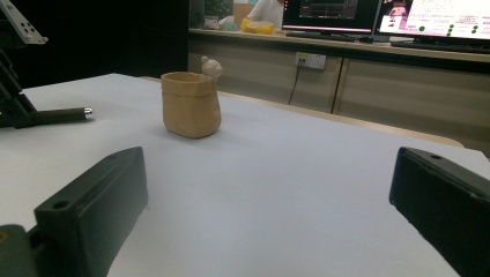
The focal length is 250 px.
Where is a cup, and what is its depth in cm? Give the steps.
Position in the image: (191, 104)
Edge pixels: (163, 106), (219, 103)
Size in pixels = √((219 − 163)² + (106 − 103)²) = 56 px
True size ≈ 7.6 cm
Distance = focal length × true size / size in pixels = 250 × 7.6 / 56 = 33.9 cm
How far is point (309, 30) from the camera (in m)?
1.76
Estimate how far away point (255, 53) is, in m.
1.57
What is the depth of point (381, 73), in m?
1.33
